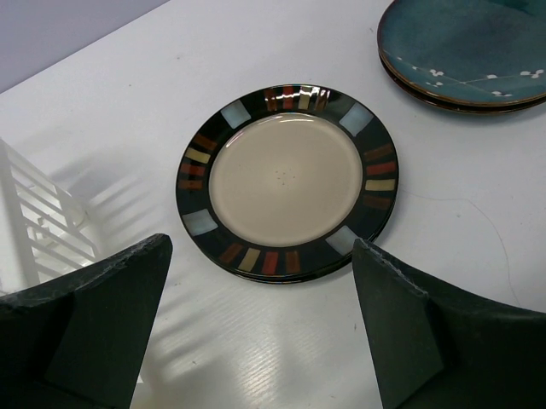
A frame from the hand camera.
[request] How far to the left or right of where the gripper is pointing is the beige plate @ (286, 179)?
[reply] 1.8 cm to the right.
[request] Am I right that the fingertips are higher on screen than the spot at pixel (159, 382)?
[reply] Yes.
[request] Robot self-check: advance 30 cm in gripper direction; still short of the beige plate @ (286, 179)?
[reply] No.
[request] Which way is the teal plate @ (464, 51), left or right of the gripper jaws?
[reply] Right.
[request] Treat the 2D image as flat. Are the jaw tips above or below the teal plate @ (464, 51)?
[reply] Below.
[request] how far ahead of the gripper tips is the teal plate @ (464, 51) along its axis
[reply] Around 31.3 cm.
